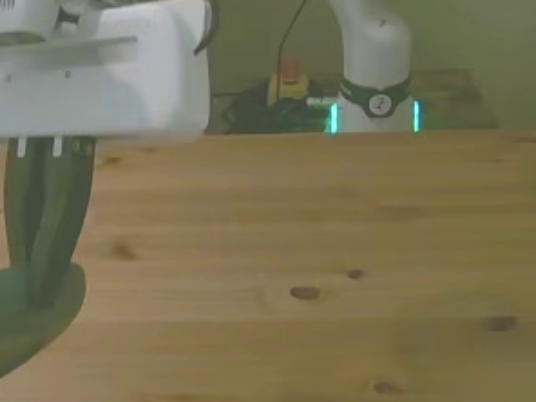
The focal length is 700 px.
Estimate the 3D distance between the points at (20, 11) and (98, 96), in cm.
7.2
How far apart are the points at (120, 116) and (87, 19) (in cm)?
6.4
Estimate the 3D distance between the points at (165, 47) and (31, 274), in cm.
14.7
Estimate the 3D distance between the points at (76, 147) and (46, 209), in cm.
3.9
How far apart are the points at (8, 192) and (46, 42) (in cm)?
9.1
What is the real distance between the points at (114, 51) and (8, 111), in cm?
7.8
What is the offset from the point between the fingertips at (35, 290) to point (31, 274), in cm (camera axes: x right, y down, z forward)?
0.2, -1.1, -1.1
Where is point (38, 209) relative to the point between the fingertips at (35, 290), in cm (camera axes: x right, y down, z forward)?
0.4, -4.7, -0.6
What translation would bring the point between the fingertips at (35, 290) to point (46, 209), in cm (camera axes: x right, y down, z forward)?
0.9, -4.7, -0.9
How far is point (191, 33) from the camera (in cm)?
37.5
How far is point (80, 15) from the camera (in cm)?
39.8
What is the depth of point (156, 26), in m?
0.375
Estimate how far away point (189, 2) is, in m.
0.386
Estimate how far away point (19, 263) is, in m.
0.398
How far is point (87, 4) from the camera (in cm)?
39.7
